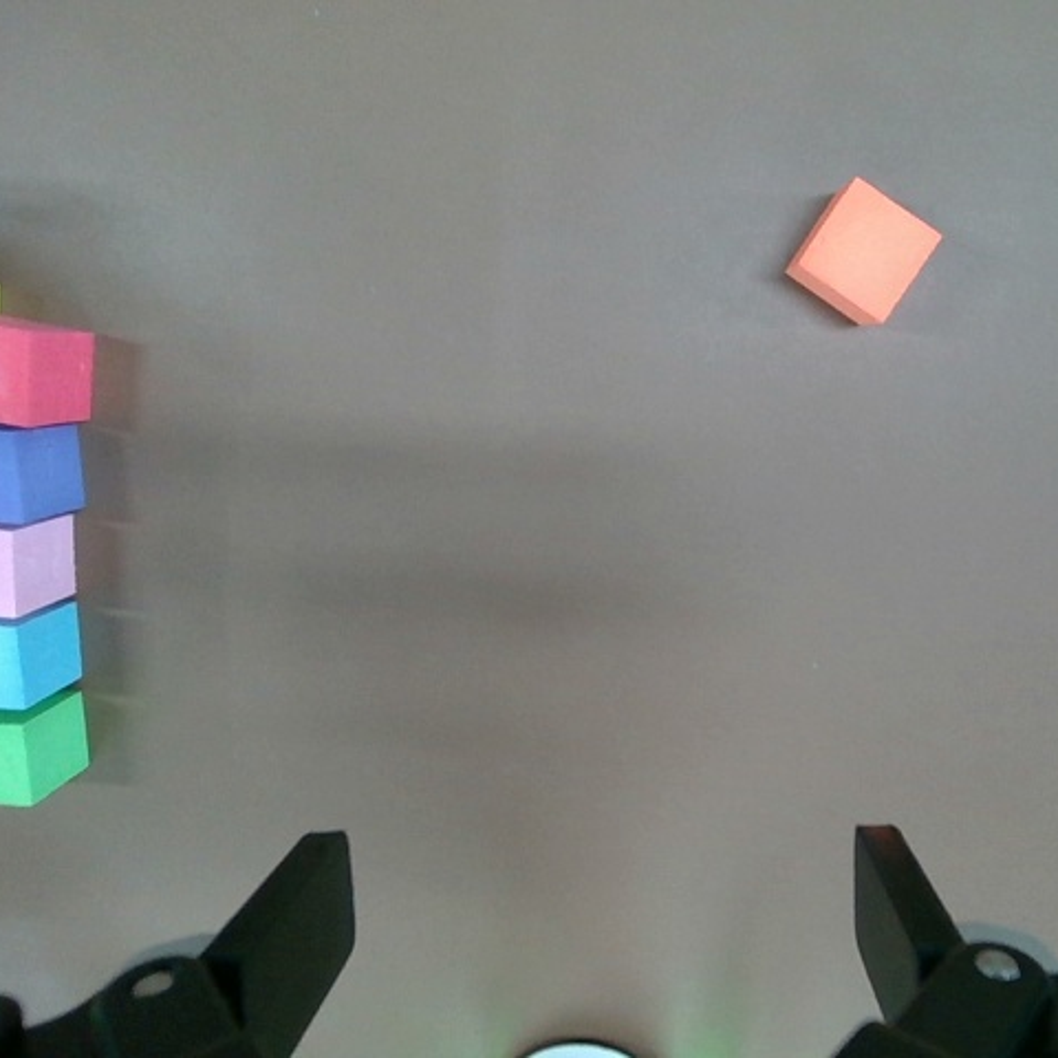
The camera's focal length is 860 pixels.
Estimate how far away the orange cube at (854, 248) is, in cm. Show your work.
Physical span ≈ 6.6 cm
Edges: (816, 222), (908, 286)
Apparent span = sqrt((908 - 816)^2 + (286 - 222)^2) = 112 px
Depth = focal length * physical span / apparent span = 860 * 6.6 / 112 = 50.7 cm
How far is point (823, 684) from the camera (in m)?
0.62
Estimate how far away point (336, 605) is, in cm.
61.2
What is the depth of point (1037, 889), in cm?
64.9
